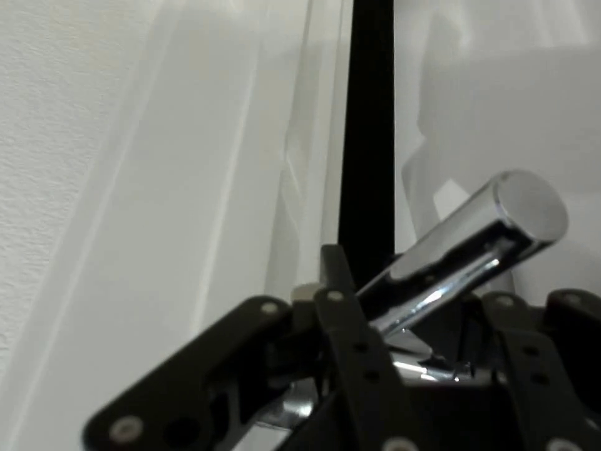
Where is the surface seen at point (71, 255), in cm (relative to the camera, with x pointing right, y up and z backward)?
(-10.9, -1.5, -21.5)

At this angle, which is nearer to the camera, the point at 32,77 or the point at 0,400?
the point at 0,400

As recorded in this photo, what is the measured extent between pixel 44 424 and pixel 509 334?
177 mm

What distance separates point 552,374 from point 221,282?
6.34 inches

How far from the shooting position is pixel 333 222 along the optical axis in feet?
0.948

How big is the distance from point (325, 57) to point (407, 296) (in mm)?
265

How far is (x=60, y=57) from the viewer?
0.888 feet

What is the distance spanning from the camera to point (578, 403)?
0.081 metres

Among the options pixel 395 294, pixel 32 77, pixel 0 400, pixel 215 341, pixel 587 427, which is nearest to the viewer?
pixel 587 427

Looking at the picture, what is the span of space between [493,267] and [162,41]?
0.260m

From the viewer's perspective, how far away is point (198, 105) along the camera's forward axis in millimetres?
275

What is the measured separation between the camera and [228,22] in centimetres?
32.0

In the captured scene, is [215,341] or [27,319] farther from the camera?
[27,319]

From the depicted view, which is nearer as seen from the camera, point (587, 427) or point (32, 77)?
point (587, 427)

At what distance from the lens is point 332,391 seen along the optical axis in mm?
97

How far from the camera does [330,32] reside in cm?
37.1

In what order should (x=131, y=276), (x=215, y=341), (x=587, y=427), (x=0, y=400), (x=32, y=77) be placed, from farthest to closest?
(x=32, y=77)
(x=131, y=276)
(x=0, y=400)
(x=215, y=341)
(x=587, y=427)

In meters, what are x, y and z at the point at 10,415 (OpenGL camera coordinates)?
(-0.116, -0.076, -0.180)

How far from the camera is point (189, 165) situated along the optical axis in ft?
0.831

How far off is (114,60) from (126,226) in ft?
0.382

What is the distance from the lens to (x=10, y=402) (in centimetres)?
18.3

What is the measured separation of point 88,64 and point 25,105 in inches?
1.77

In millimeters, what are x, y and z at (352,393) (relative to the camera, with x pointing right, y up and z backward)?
(9, -31, -84)
